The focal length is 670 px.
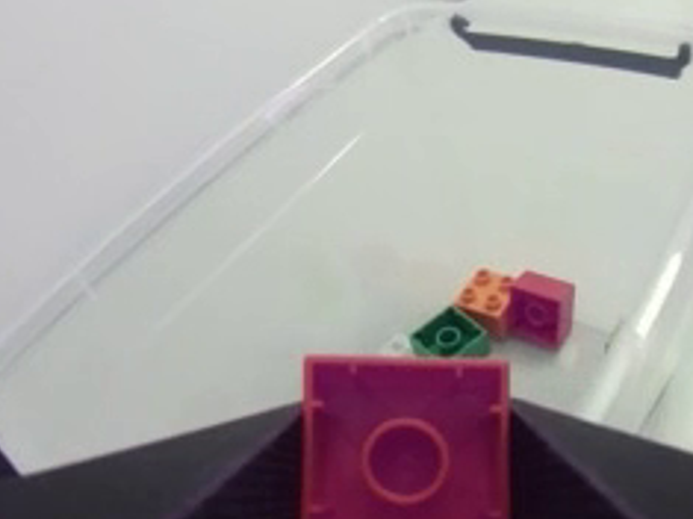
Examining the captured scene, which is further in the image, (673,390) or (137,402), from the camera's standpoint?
(673,390)

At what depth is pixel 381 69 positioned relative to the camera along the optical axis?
12.41 inches

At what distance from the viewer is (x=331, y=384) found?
0.337ft

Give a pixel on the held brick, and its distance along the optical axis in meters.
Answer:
[408,443], 0.100 meters

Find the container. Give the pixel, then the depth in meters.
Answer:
[196,172], 0.257 meters

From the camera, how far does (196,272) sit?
261 millimetres

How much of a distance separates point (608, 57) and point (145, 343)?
0.229 meters

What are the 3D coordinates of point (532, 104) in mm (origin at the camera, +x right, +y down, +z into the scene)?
(91, -77, 316)

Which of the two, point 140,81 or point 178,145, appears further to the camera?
point 178,145

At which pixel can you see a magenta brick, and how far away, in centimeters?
[541, 305], 34.5 centimeters

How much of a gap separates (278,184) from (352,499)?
201mm

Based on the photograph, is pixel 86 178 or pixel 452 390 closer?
pixel 452 390

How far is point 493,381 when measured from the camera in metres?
0.100

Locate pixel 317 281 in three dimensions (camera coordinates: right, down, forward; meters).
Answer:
(-0.014, 0.010, 0.312)

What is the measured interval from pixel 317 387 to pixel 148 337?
0.162m

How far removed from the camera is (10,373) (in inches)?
8.19

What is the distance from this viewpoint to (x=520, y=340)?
367mm

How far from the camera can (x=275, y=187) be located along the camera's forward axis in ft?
0.933

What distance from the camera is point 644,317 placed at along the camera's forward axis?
14.4 centimetres

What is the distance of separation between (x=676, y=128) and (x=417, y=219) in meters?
0.150
